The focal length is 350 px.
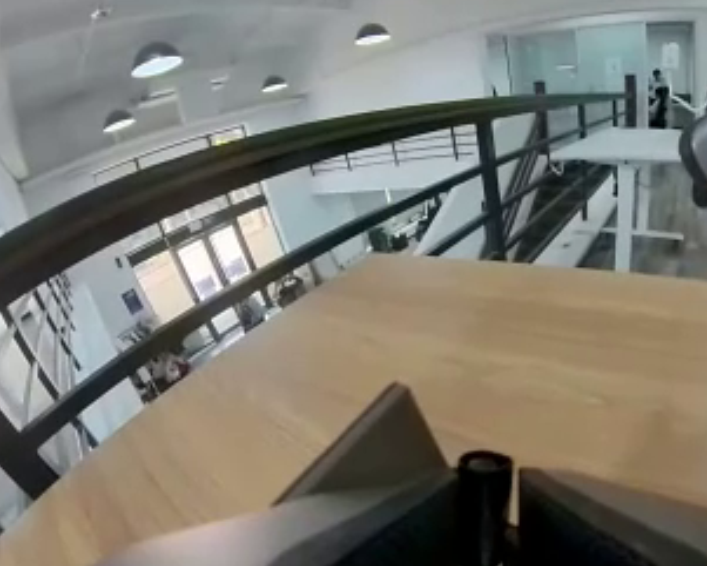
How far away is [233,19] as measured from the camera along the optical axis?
16.098 ft

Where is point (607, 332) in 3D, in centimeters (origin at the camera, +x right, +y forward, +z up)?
(24.3, 28.2, -4.8)

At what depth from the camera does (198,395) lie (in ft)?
1.40

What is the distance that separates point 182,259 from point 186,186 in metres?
7.46

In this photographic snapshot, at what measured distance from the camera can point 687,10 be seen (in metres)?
2.47

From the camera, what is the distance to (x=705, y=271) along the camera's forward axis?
1.23 meters

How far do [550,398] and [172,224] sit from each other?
7713mm

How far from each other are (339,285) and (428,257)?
15.4 cm

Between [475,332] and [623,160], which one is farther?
[623,160]

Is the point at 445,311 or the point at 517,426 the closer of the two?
the point at 517,426

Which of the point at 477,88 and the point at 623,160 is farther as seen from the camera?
the point at 477,88

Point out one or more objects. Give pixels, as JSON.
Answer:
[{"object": "pen", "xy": [482, 524]}]

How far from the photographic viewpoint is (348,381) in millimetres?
354

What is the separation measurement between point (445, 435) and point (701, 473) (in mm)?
188

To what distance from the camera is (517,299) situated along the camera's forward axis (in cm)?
38.9

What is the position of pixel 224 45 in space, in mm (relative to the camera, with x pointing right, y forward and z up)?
(-2358, 5574, 3823)

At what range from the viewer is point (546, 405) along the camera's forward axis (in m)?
0.24

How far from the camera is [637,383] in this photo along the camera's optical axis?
0.21 meters
